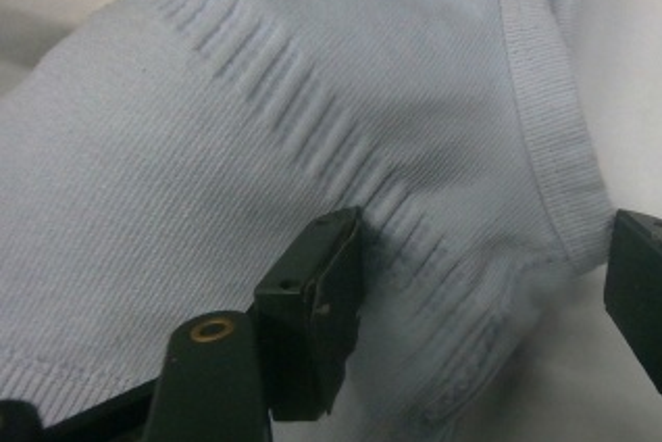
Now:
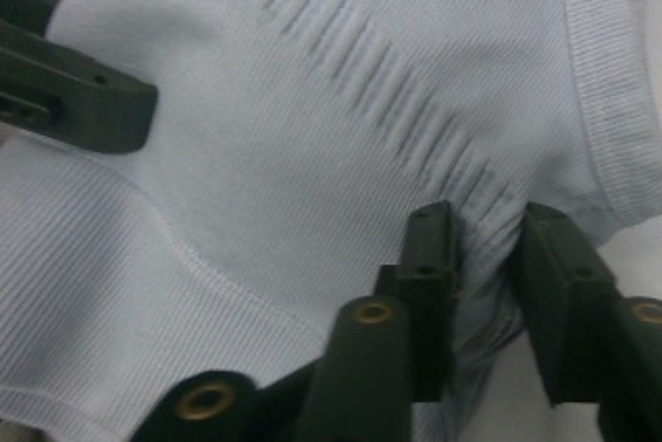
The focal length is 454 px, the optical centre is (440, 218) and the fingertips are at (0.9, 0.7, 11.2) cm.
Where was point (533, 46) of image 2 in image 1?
[481, 101]
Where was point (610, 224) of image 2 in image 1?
[566, 273]
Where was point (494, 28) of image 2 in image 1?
[441, 83]
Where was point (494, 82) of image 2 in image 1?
[440, 136]
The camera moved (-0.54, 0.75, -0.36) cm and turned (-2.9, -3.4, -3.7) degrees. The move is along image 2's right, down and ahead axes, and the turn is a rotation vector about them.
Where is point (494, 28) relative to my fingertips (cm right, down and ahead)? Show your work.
Match in image 1: (441, 83)
Lens distortion: small
With the camera's turn undone = (441, 83) rotated by (2.9, 3.4, 3.7) degrees = (478, 58)
Disparity in y = 58 - 28 = 30 px
Pixels from centre = 58 - 218 = -160 px
Depth = (focal length * move down - pixels from centre * move ahead) / disparity = (454 * 0.75 - (-160) * (-0.36)) / 30 = (340.5 - 57.6) / 30 = 282.9 / 30 = 9.4 cm
Right of the camera = (x - centre x) * depth / focal length = (494 - 440) * 9.4 / 454 = 1.1 cm
Down from the camera = (y - centre y) * depth / focal length = (28 - 218) * 9.4 / 454 = -3.9 cm
From the fingertips = (right, down, depth) - fingertips = (1.1, -3.9, 9.4) - (0.9, 0.7, 11.2) = (0.2, -4.6, -1.8) cm
Between the fingers? no
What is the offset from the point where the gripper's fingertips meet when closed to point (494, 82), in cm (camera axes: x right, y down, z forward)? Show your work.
Match in image 1: (440, 136)
Lens distortion: small
With the camera's turn undone = (440, 136) rotated by (2.9, 3.4, 3.7) degrees = (473, 113)
Disparity in y = 113 - 82 = 31 px
Pixels from centre = 113 - 218 = -105 px
Depth = (focal length * move down - pixels from centre * move ahead) / disparity = (454 * 0.75 - (-105) * (-0.36)) / 31 = (340.5 - 37.8) / 31 = 302.7 / 31 = 9.8 cm
Right of the camera = (x - centre x) * depth / focal length = (494 - 440) * 9.8 / 454 = 1.2 cm
Down from the camera = (y - centre y) * depth / focal length = (82 - 218) * 9.8 / 454 = -2.9 cm
From the fingertips = (right, down, depth) - fingertips = (1.2, -2.9, 9.8) - (0.9, 0.7, 11.2) = (0.3, -3.6, -1.4) cm
Between the fingers? no
